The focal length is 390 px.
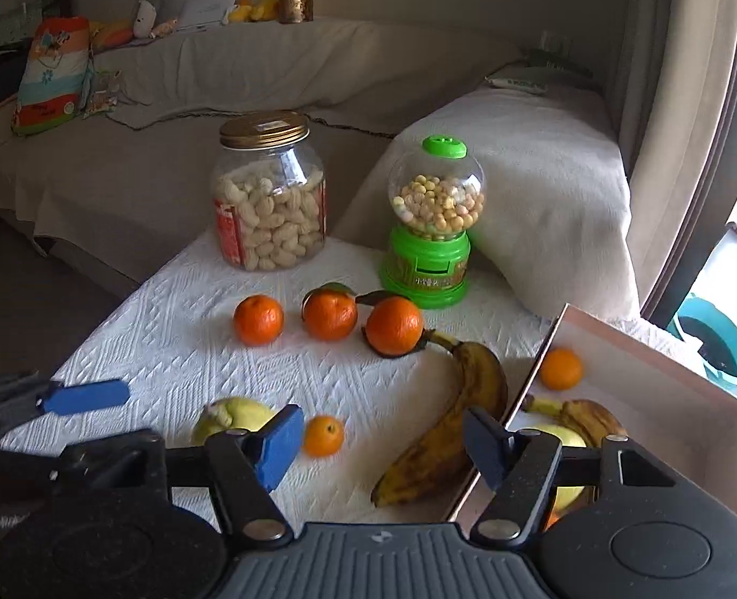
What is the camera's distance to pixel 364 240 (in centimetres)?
43.3

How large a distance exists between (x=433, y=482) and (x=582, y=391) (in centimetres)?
15.7

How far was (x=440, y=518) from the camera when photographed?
0.220 meters

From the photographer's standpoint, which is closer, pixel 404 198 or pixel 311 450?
pixel 311 450

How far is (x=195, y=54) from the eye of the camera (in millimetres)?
1091

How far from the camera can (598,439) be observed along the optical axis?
228mm

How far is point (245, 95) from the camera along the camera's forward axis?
1067 mm

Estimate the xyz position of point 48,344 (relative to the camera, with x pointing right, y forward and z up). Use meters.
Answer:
(-0.991, 0.933, -0.124)

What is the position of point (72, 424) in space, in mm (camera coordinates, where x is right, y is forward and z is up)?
(-247, 251, -99)

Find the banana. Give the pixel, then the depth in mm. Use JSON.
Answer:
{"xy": [445, 429], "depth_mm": 238}

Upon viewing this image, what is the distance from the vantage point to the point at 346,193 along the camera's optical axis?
646mm

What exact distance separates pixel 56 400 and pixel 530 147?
43.6 cm

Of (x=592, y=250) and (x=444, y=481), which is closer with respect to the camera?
(x=444, y=481)

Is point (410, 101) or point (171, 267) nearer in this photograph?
point (171, 267)

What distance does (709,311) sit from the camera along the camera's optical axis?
96.8cm

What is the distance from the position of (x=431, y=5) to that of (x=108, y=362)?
1.144 m

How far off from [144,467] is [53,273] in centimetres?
157.3

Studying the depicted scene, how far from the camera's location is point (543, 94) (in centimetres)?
53.8
